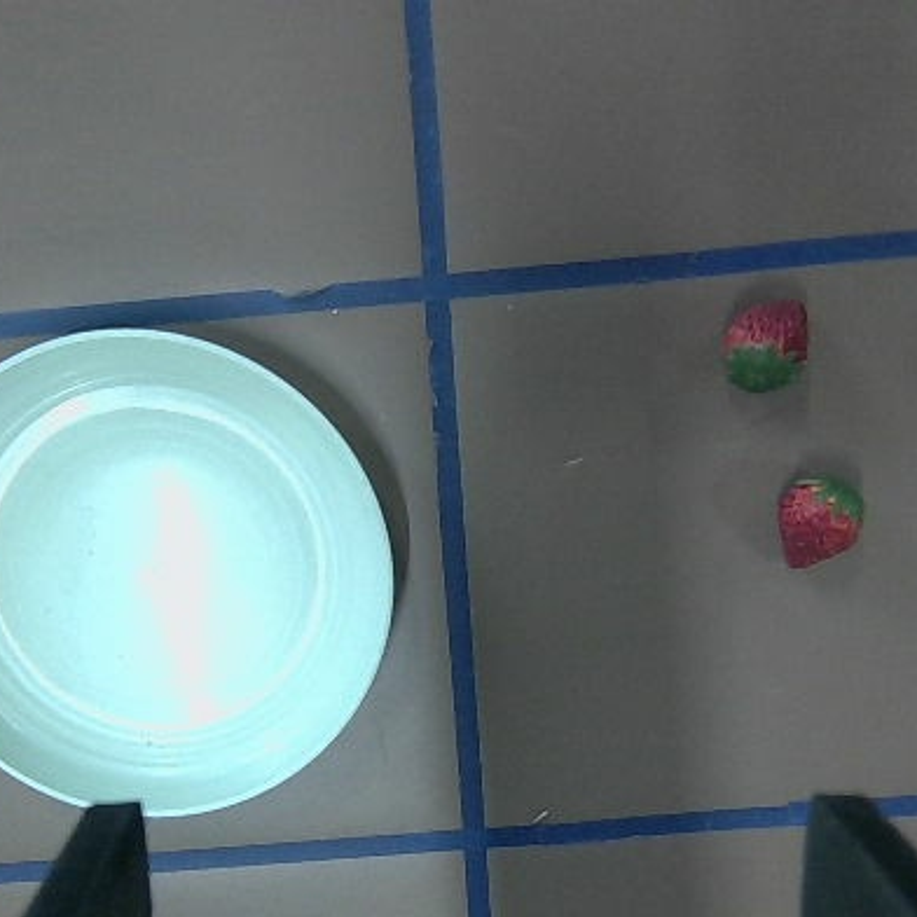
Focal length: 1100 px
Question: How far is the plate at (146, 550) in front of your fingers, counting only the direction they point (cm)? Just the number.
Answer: 28.6

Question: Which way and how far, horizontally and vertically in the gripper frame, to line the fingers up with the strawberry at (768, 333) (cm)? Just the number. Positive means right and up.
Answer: [11.9, 6.9]

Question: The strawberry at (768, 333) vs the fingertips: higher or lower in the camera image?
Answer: higher

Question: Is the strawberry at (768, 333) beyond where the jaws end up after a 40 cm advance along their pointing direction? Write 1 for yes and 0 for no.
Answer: 0

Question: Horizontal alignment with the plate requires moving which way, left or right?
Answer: left

